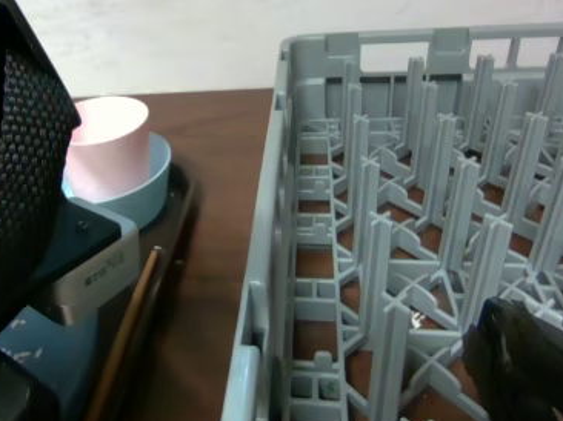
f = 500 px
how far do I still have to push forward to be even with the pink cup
24.6 centimeters
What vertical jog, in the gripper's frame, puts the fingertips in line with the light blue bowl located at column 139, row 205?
down 11.0 centimeters
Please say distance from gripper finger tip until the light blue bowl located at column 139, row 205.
28.1 centimeters
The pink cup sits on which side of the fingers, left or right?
left
